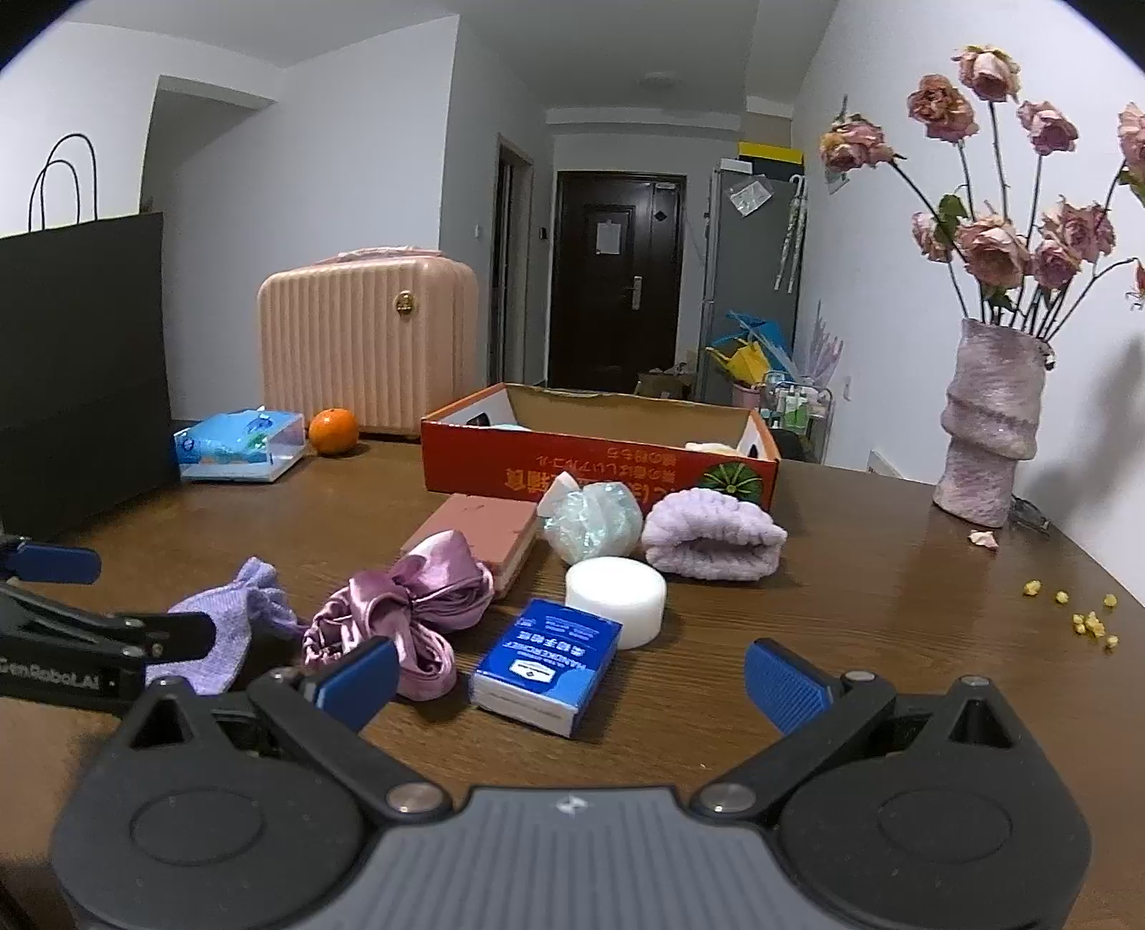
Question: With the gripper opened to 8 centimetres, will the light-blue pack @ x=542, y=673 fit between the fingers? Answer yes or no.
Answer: Yes

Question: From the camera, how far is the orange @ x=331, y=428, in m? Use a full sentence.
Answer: In camera coordinates, the orange @ x=331, y=428 has a depth of 0.59 metres.

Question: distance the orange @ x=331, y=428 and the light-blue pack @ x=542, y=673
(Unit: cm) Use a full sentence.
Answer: The orange @ x=331, y=428 and the light-blue pack @ x=542, y=673 sit about 48 centimetres from each other.

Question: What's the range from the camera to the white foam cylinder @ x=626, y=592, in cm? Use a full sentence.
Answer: The camera is separated from the white foam cylinder @ x=626, y=592 by 30 centimetres.

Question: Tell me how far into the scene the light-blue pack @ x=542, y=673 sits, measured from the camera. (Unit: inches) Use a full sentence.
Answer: Measured from the camera, the light-blue pack @ x=542, y=673 is 9 inches away.

